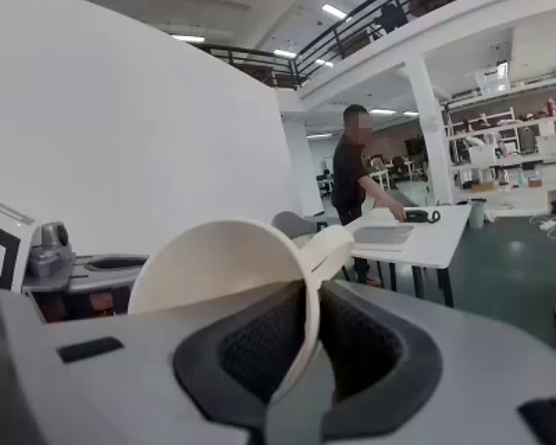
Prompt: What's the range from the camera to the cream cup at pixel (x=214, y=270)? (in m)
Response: I'd say 0.13 m.

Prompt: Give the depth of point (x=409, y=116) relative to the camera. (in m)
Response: Its depth is about 4.97 m.

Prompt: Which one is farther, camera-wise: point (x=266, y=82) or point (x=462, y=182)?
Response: My answer is point (x=266, y=82).

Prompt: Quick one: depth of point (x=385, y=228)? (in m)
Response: The camera is 1.03 m from point (x=385, y=228).

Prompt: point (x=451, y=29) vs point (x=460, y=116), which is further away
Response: Point (x=460, y=116), I'd say.

